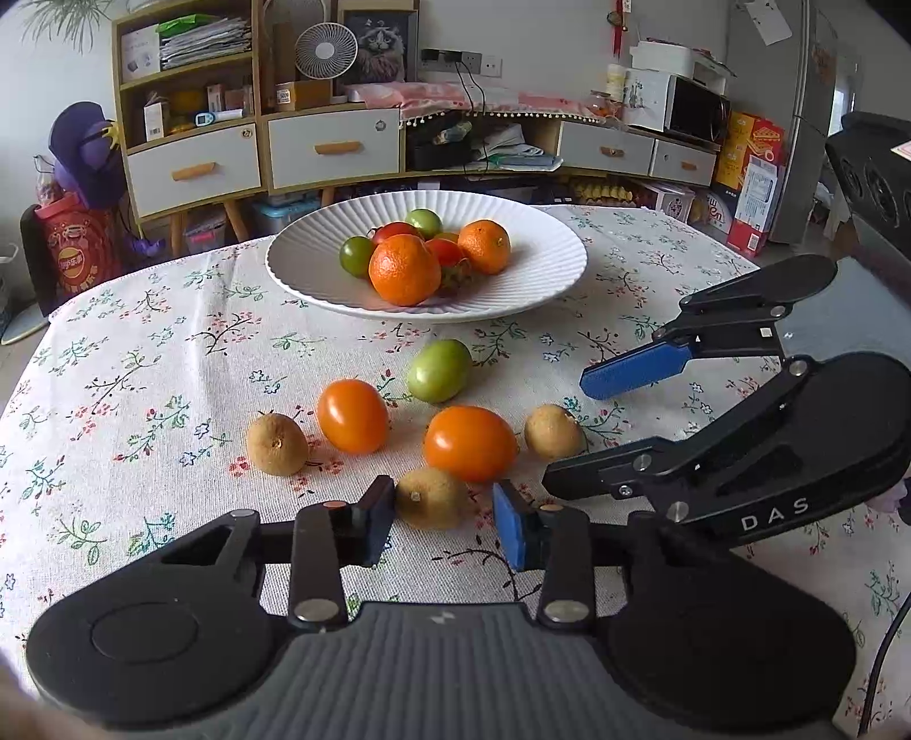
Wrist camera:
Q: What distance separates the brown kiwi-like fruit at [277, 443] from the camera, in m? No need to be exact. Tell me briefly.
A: Roughly 0.16 metres from the viewpoint.
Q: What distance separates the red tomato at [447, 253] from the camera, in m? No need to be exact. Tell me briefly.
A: Roughly 0.25 metres from the viewpoint.
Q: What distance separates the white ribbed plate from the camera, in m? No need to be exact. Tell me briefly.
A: Roughly 0.26 metres from the viewpoint.
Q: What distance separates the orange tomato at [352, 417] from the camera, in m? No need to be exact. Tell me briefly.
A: Roughly 0.17 metres from the viewpoint.
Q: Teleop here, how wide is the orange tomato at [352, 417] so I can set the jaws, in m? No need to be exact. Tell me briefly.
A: Approximately 0.03 metres.
